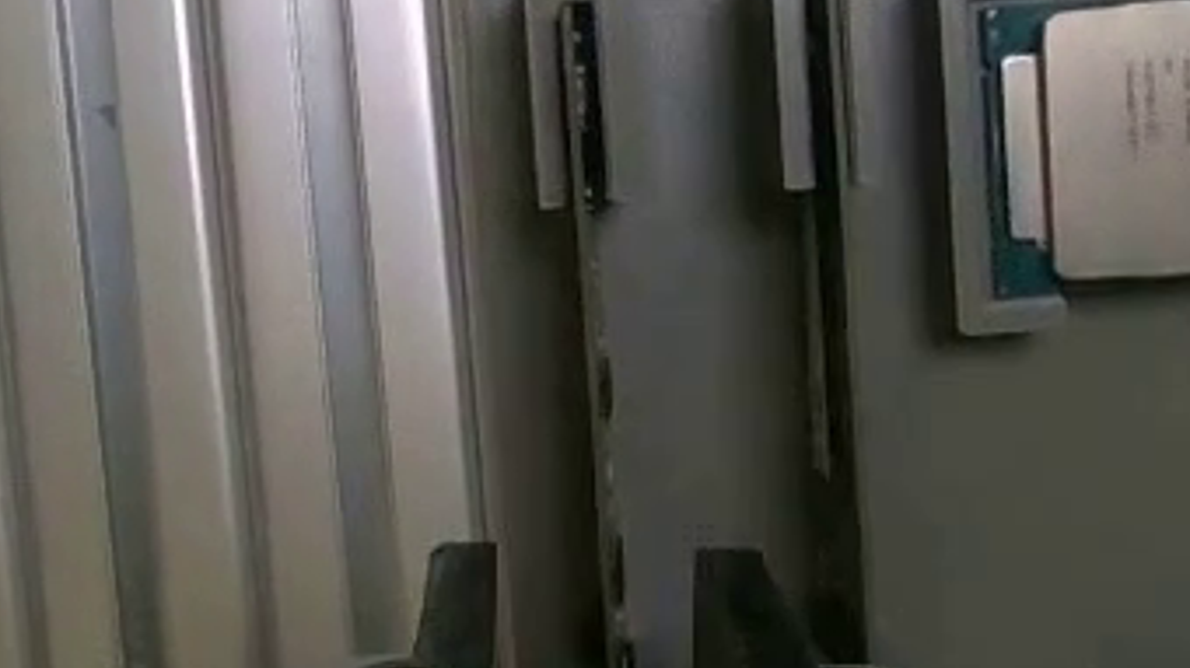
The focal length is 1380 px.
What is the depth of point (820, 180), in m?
0.212
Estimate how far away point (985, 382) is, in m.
0.228
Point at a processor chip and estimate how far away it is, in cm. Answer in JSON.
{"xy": [1170, 169], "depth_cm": 21.2}
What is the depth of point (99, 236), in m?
0.240
